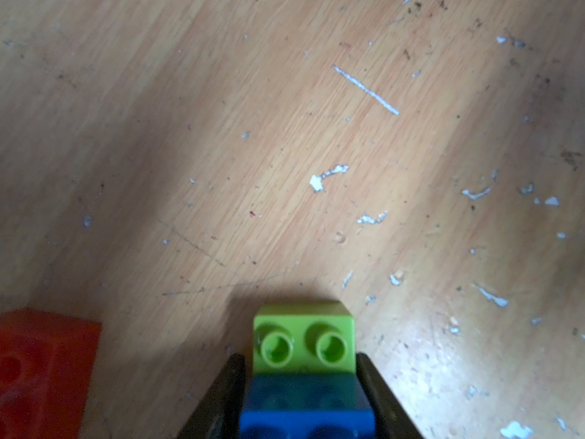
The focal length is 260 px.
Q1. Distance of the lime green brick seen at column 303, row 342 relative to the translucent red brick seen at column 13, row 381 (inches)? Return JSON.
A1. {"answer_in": 3.4}

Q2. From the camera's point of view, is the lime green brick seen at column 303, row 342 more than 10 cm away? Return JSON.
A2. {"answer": false}

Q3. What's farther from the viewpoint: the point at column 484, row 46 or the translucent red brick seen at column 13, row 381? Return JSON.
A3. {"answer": "point at column 484, row 46"}

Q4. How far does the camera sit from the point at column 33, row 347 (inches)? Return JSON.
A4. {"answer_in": 3.1}

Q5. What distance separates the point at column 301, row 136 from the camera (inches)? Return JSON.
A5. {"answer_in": 4.0}

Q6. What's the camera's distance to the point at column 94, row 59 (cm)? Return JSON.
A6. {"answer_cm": 10.4}

